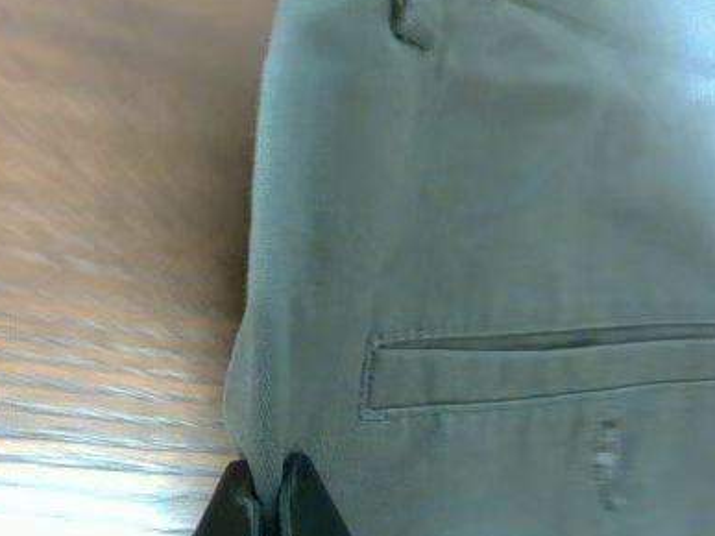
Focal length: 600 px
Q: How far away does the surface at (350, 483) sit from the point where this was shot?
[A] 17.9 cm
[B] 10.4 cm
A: [A] 17.9 cm
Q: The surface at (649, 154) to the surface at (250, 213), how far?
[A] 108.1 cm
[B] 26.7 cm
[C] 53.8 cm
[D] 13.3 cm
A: [D] 13.3 cm
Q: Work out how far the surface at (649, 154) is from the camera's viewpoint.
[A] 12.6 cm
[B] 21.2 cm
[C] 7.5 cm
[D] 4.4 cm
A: [B] 21.2 cm
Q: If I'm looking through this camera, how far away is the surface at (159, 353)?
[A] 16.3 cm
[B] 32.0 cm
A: [A] 16.3 cm
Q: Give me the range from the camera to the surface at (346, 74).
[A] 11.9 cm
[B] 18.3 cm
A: [B] 18.3 cm
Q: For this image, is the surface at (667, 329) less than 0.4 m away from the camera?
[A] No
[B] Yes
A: [B] Yes
